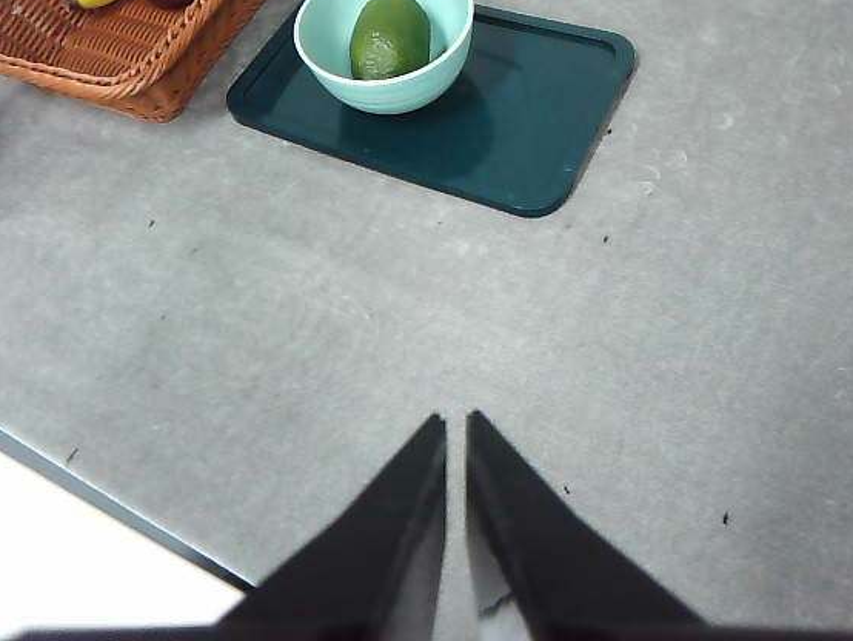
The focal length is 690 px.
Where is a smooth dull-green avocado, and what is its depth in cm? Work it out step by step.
Position in the image: (390, 36)
Edges: (353, 35), (430, 35)
Span in the image = 430 - 353 = 77 px
Real span ≈ 5.1 cm
Depth = focal length * real span / span in the image = 690 * 5.1 / 77 = 45.7 cm
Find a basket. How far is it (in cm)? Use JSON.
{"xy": [59, 40], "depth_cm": 56.4}
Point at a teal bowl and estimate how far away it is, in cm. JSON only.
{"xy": [328, 13], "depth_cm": 47.4}
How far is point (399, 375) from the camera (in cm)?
38.8
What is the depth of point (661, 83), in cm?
47.6
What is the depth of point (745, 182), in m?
0.43
